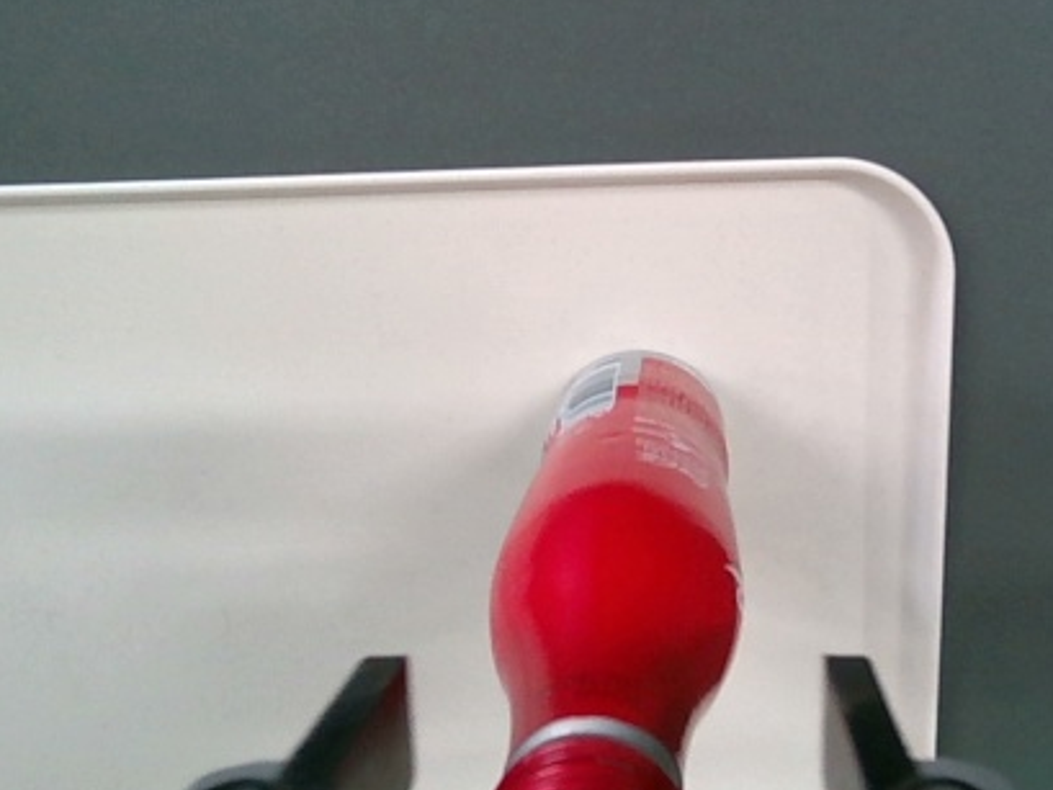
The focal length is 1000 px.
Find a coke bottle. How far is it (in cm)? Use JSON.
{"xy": [616, 626], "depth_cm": 15.5}
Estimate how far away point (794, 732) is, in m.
0.327
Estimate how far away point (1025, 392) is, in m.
0.303
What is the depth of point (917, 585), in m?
0.315
